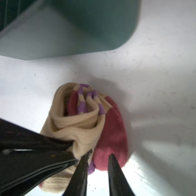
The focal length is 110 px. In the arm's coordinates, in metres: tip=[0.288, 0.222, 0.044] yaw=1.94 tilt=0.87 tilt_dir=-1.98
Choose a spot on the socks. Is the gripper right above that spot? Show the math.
Socks: at (82, 122)
Where the gripper would land: (100, 156)
Offset right in the picture ≈ -0.001 m
Offset up in the picture ≈ 0.030 m
Picture right, in the arm's axes = (cos(yaw), sin(yaw)) = (cos(1.94), sin(1.94)) = (-0.361, 0.933)
Picture up, in the arm's axes = (-sin(yaw), cos(yaw)) = (-0.933, -0.361)
Move = offset right × picture right + offset up × picture up = -0.001 × (-0.361, 0.933) + 0.030 × (-0.933, -0.361) = (-0.028, -0.012) m
Target = tip + move = (0.288, 0.222) + (-0.028, -0.012) = (0.260, 0.210) m
Distance to move = √((-0.028)² + (-0.012)²) = 0.030 m
Lined up (within 0.02 m)? 0.030 ≥ 0.02, so no
